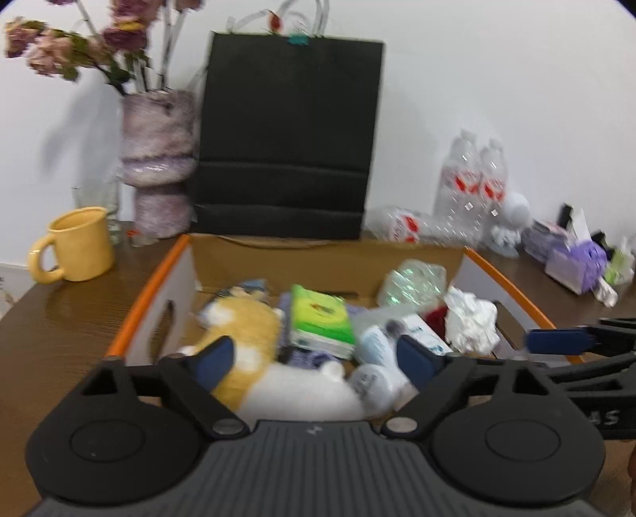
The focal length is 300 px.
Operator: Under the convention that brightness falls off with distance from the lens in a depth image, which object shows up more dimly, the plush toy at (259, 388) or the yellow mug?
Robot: the yellow mug
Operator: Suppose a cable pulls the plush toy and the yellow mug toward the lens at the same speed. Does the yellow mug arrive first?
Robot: no
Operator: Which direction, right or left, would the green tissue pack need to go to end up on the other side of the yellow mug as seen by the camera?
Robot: left
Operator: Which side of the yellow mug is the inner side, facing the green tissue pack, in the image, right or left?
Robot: right
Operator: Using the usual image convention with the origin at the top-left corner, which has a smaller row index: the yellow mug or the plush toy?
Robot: the yellow mug
